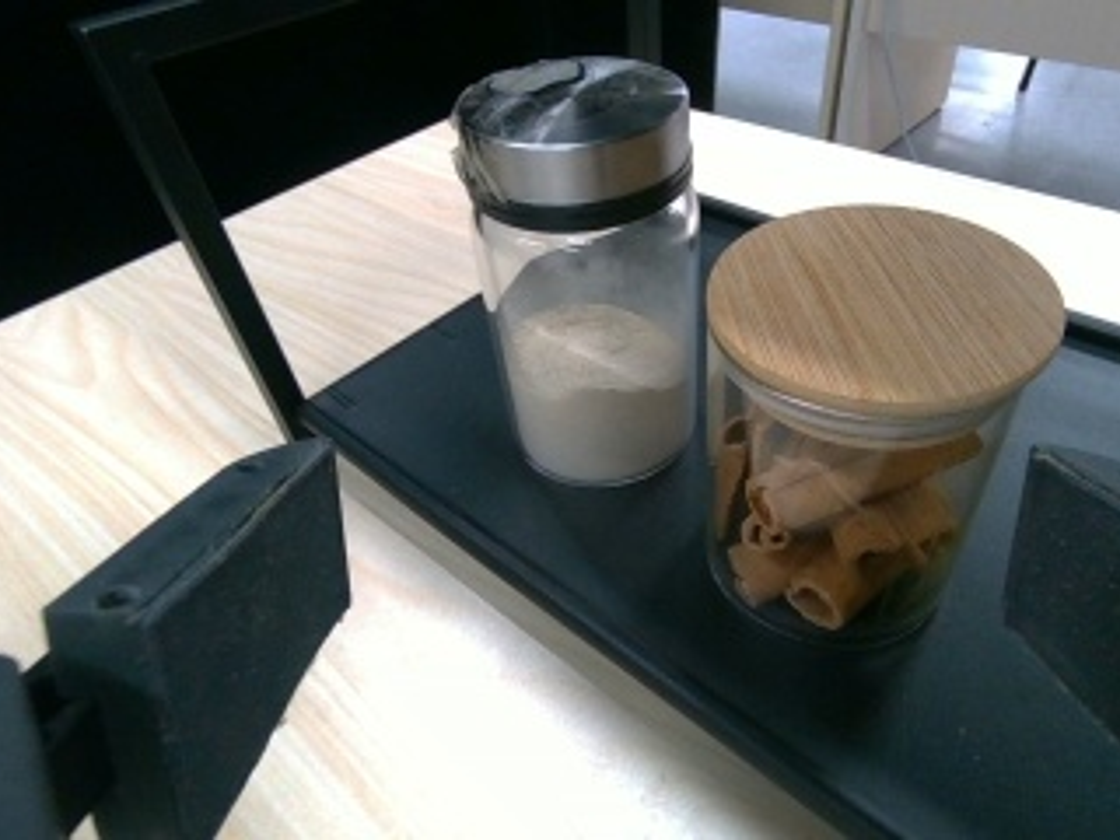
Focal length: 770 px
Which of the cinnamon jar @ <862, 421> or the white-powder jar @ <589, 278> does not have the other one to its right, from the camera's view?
the cinnamon jar
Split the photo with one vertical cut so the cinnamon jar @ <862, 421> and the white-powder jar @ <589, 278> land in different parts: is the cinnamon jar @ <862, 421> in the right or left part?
right
